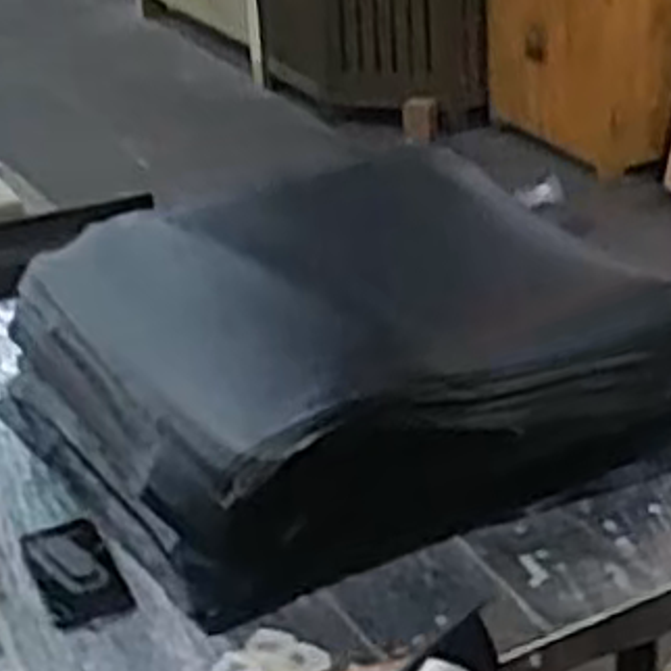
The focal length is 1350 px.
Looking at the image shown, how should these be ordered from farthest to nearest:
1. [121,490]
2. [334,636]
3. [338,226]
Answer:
[338,226], [121,490], [334,636]

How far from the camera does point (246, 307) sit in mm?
1499

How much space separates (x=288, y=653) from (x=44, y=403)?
528 mm

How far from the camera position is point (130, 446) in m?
1.423

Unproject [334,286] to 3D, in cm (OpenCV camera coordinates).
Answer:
(-0.1, -5.8, 158.8)

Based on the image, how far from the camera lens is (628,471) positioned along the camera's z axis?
1.465 m

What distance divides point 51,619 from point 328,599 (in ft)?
0.872

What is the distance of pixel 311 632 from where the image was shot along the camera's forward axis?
128.8 centimetres

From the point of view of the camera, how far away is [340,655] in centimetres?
125.4

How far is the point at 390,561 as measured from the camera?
1369mm

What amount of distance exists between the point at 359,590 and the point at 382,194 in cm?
57.6

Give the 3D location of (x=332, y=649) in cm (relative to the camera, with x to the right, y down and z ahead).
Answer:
(-0.2, 29.1, 125.8)

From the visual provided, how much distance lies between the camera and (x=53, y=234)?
2088 millimetres

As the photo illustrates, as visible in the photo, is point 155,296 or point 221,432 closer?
point 221,432

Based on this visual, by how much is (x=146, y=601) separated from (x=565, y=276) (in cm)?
59.8

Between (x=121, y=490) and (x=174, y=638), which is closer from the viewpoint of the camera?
(x=174, y=638)

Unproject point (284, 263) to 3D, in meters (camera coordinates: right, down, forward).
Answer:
(-0.059, -0.084, 1.578)

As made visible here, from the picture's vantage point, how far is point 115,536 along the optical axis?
144.3 cm

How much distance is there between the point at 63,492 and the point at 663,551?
2.233 ft

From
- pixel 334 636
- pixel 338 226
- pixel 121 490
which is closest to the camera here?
pixel 334 636

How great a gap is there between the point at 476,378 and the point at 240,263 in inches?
14.39

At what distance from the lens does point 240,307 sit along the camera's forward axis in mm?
1494

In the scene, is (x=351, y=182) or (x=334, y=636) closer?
(x=334, y=636)
